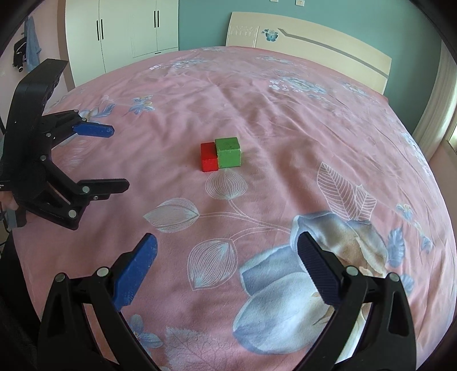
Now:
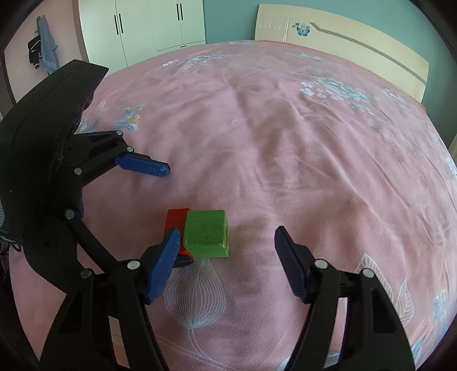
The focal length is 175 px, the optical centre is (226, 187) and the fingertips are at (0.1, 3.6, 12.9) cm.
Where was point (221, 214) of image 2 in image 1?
[235, 139]
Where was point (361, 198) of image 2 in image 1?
[314, 139]
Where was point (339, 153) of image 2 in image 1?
[298, 120]
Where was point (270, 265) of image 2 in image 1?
[266, 167]
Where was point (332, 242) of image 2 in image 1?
[299, 157]
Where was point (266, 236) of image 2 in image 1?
[260, 155]
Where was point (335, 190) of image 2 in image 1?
[297, 136]
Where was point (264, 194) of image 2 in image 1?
[253, 139]
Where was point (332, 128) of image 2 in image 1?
[293, 107]
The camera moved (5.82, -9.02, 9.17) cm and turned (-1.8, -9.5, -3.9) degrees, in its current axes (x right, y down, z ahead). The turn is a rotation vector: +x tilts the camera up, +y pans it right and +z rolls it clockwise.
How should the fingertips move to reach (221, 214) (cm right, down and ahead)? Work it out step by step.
Same point in image 1: (235, 139)
Lens distortion: small
Corrected for the turn = (235, 139) rotated by (1.8, 9.5, 3.9) degrees = (268, 134)
Disparity in y = 134 - 214 = -80 px
Pixels from centre = 134 - 187 = -53 px
Depth = (focal length * move down - pixels from centre * move ahead) / disparity = (175 * (-9.02) - (-53) * 9.17) / (-80) = (-1578.5 - (-486.01)) / (-80) = -1092.49 / (-80) = 13.7 cm
Right of the camera = (x - centre x) * depth / focal length = (221 - 226) * 13.7 / 175 = -0.4 cm
Down from the camera = (y - centre y) * depth / focal length = (214 - 187) * 13.7 / 175 = 2.1 cm
Offset = (right, down, depth) - fingertips = (-0.4, 2.1, 13.7) - (0.1, 3.6, 12.9) = (-0.5, -1.5, 0.8) cm
Between the fingers? maybe
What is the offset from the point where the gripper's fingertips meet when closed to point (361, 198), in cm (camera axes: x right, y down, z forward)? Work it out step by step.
Same point in image 1: (314, 139)
Lens distortion: too large to triangulate
Depth by eye ≈ 14.4 cm
Right of the camera ≈ 14.1 cm
Down from the camera ≈ 1.2 cm
Offset = (right, down, depth) - fingertips = (14.1, 1.2, 14.4) - (0.1, 3.6, 12.9) = (14.0, -2.4, 1.5) cm
Between the fingers? no
